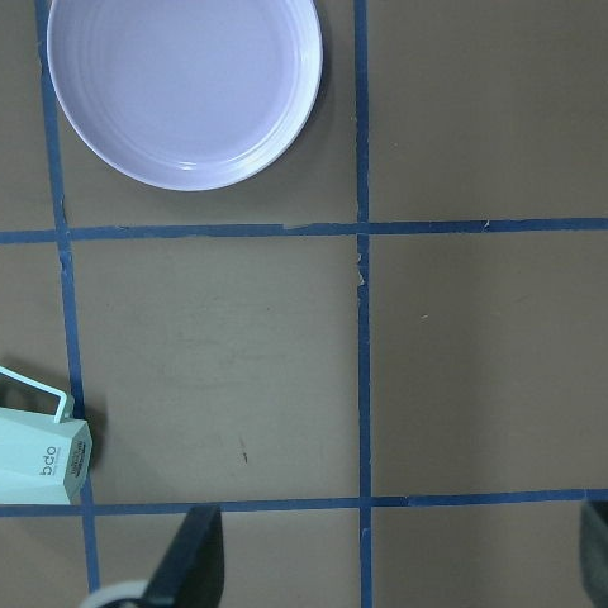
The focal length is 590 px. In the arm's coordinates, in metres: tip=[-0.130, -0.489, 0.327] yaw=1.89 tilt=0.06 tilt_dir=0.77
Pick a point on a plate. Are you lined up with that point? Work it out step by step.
Plate: pixel (189, 94)
Going straight down, the gripper lands at: (356, 312)
Gap right in the picture: about -0.129 m
Gap up in the picture: about 0.175 m
Picture right, in the arm's axes = (cos(yaw), sin(yaw)) = (cos(1.89), sin(1.89)) = (-0.314, 0.949)
Picture up, in the arm's axes = (-sin(yaw), cos(yaw)) = (-0.949, -0.314)
Move = gap right * picture right + gap up * picture up = -0.129 * (-0.314, 0.949) + 0.175 * (-0.949, -0.314) = (-0.126, -0.177) m
Goal = tip + move = (-0.130, -0.489) + (-0.126, -0.177) = (-0.256, -0.666) m
Distance to move = sqrt((-0.126)^2 + (-0.177)^2) = 0.217 m
Lined up (within 0.02 m)? 0.217 >= 0.02, so no
